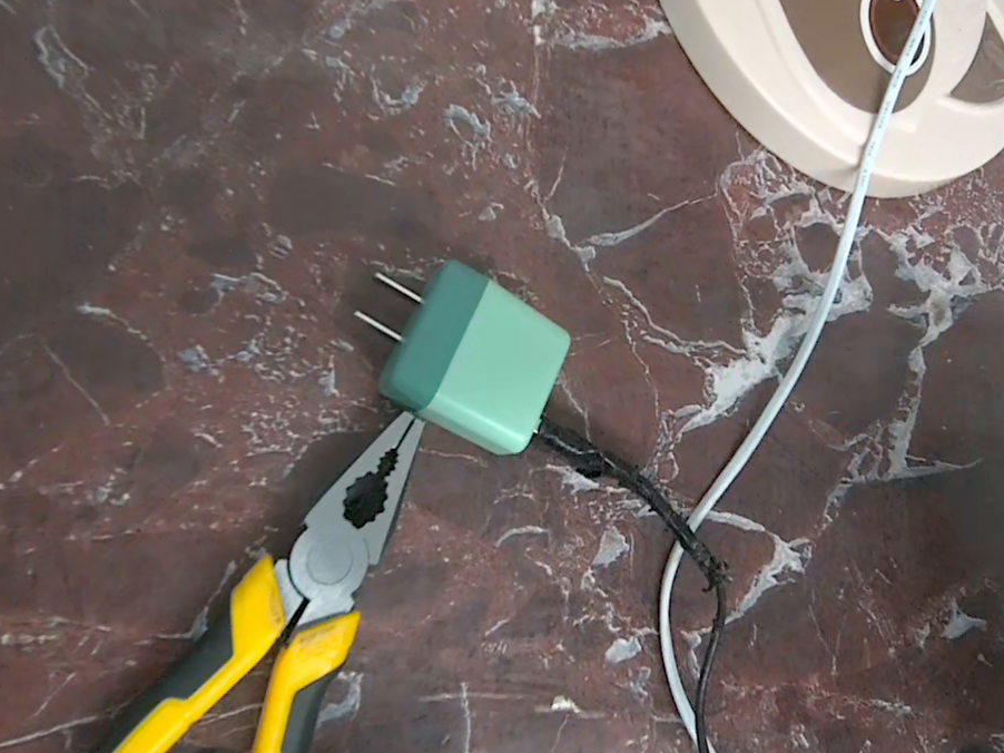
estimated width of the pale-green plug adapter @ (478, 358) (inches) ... 2
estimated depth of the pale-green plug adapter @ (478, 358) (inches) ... 9
